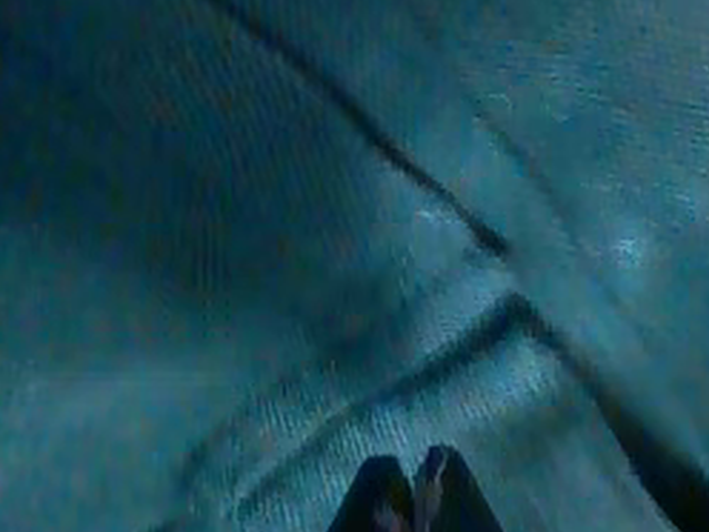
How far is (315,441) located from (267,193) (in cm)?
3.5

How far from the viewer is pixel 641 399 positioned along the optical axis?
118 millimetres

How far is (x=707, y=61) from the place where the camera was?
0.297ft

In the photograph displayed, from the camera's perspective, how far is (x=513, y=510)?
12.6 centimetres

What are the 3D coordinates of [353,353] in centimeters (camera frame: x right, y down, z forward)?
(0.0, 1.0, 11.3)

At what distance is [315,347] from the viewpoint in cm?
11.3

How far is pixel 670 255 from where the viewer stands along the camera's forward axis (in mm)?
105

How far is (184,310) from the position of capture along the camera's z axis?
11.2 centimetres

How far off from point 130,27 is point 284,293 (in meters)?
0.04

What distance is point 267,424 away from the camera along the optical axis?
0.12 meters

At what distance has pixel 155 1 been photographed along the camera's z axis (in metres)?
0.09

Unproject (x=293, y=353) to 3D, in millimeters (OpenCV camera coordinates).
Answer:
(-7, 10, 114)

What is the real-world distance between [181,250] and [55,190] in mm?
15

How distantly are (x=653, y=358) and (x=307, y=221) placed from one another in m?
0.05

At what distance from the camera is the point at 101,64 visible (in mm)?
94

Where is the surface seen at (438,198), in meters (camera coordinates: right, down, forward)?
(0.010, -0.008, 0.103)
